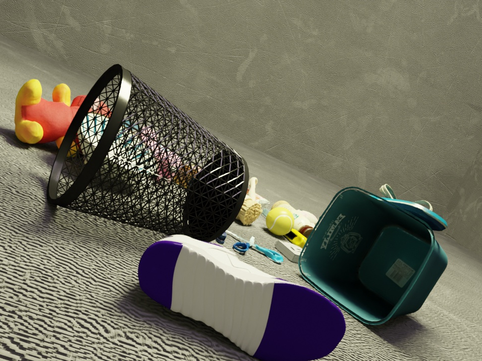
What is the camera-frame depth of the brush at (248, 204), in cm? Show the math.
Edges: (257, 178), (241, 223)
Real span parallel to the image plane ≈ 11.7 cm
Span in the image = √((257 − 241)² + (223 − 178)²) = 48 px
Focal length ≈ 460 px
Depth = focal length × real span / span in the image = 460 × 11.7 / 48 = 112.1 cm
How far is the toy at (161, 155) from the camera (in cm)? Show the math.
Edges: (145, 125), (168, 181)
Real span parallel to the image plane ≈ 14.0 cm
Span in the image = √((168 − 145)² + (181 − 125)²) = 61 px
Depth = focal length × real span / span in the image = 460 × 14.0 / 61 = 105.6 cm
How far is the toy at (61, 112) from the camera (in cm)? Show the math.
Edges: (20, 87), (109, 115)
Real span parallel to the image plane ≈ 18.6 cm
Span in the image = √((109 − 20)² + (115 − 87)²) = 93 px
Depth = focal length × real span / span in the image = 460 × 18.6 / 93 = 92.0 cm
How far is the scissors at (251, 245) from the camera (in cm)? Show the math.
Edges: (228, 230), (280, 263)
Real span parallel to the image plane ≈ 11.7 cm
Span in the image = √((280 − 228)² + (263 − 230)²) = 62 px
Depth = focal length × real span / span in the image = 460 × 11.7 / 62 = 86.8 cm
